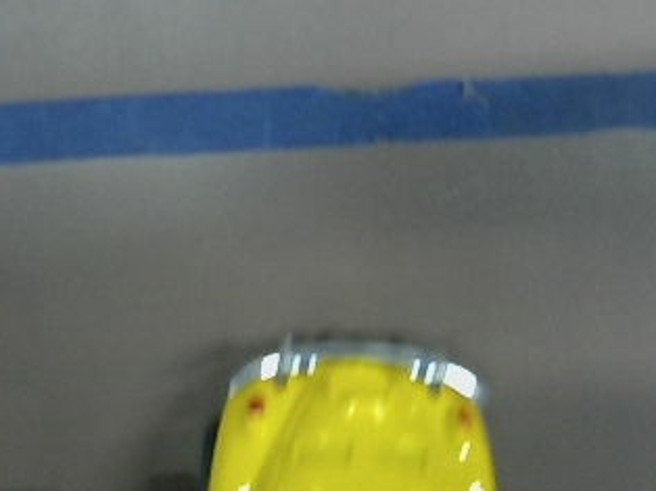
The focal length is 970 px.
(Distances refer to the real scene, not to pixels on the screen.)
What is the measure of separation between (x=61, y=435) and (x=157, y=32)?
0.076m

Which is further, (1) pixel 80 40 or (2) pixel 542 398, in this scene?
(2) pixel 542 398

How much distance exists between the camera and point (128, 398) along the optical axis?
0.179 metres

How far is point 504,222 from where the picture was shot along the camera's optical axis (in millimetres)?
178

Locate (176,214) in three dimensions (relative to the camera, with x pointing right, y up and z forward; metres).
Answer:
(-0.027, 0.006, 0.172)

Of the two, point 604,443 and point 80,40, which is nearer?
point 80,40

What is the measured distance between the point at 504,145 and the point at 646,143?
26 mm

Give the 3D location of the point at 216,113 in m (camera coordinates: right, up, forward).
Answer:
(-0.020, 0.023, 0.169)

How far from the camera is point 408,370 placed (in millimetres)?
170

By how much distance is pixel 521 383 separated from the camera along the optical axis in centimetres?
18.5

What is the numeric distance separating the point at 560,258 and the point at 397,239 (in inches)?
1.21

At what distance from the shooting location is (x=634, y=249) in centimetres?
18.1

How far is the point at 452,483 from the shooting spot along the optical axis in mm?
155

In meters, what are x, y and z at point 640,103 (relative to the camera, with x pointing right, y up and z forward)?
(0.056, 0.026, 0.175)

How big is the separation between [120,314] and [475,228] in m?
0.066

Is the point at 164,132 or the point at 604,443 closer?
the point at 164,132

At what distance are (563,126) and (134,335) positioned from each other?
0.283 ft

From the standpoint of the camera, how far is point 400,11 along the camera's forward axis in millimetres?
167

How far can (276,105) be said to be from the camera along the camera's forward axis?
169mm

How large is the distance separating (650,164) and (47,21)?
0.110 metres

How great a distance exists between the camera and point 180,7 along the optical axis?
0.539ft
